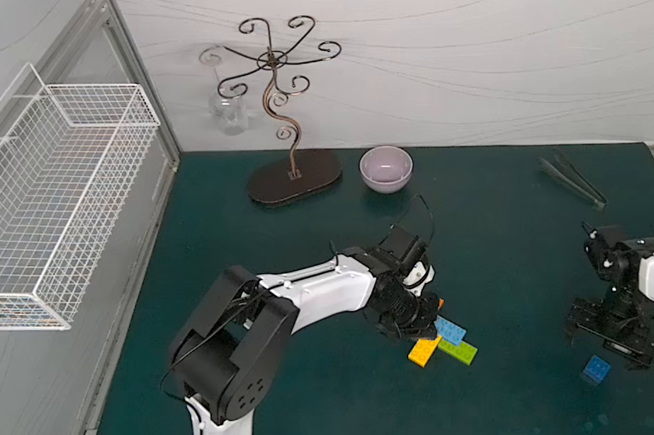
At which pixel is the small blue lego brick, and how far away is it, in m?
(596, 368), 0.886 m
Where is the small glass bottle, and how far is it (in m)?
(230, 113), 0.996 m
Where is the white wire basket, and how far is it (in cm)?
(70, 161), 77.7 cm
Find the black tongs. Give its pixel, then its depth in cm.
(585, 189), 115.4 cm
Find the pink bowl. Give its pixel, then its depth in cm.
(385, 170), 115.9 cm
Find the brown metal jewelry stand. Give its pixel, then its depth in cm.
(276, 184), 114.3 cm
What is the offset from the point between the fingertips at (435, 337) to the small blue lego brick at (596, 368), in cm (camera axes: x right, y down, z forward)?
27.5, 4.8, -2.3
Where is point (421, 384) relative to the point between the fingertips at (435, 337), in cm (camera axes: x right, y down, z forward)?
-2.4, 7.6, -2.0
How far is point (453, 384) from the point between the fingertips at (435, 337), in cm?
8.4
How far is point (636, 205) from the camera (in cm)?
114.8
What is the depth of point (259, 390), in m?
0.519
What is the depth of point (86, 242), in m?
0.637
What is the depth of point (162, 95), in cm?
113.2
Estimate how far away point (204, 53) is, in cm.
94.1
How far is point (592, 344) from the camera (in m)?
0.802
